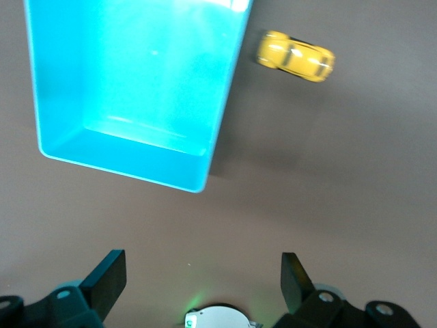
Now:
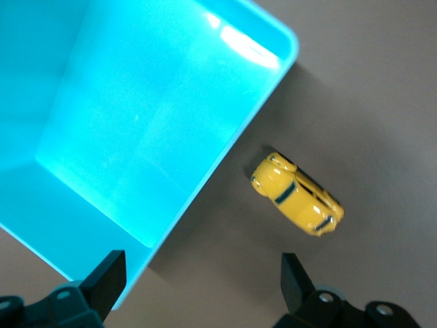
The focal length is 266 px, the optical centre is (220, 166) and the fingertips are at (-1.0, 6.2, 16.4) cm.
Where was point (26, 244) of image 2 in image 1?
[117, 172]
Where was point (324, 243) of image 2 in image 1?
[327, 87]
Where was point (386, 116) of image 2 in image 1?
out of view
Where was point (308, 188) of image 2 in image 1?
[302, 44]
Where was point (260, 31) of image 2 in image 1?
out of view
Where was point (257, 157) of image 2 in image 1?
[256, 42]
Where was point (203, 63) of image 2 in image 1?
out of view
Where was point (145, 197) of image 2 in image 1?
[184, 115]
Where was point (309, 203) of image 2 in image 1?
[306, 58]
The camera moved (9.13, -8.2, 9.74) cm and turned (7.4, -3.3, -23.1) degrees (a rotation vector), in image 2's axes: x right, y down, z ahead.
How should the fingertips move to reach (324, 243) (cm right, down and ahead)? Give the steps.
Same point in image 1: (327, 87)
Lens distortion: small
With the camera's turn undone = (327, 87) rotated by (-7.4, 3.3, 23.1) degrees = (359, 172)
Disparity in y = 172 - 243 = -71 px
Pixels from centre = 172 - 166 = 6 px
Depth = (focal length × move down - pixels from centre × move ahead) / disparity = (266 × (-8.2) - 6 × 9.74) / (-71) = (-2181.2 - 58.44) / (-71) = -2239.64 / (-71) = 31.5 cm
Right of the camera = (x - centre x) × depth / focal length = (324 - 220) × 31.5 / 266 = 12.3 cm
Down from the camera = (y - centre y) × depth / focal length = (243 - 166) × 31.5 / 266 = 9.1 cm
From the fingertips = (right, down, depth) - fingertips = (12.3, 9.1, 31.5) - (-1.0, 6.2, 16.4) = (13.3, 2.9, 15.1) cm
Between the fingers? no
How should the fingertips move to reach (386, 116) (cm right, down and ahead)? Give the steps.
Same point in image 1: out of view, so can't triangulate
Depth ≈ 25.7 cm
Right of the camera ≈ 16.3 cm
Down from the camera ≈ -4.9 cm
From the fingertips = (right, down, depth) - fingertips = (16.3, -4.9, 25.7) - (-1.0, 6.2, 16.4) = (17.3, -11.1, 9.3) cm
Between the fingers? no
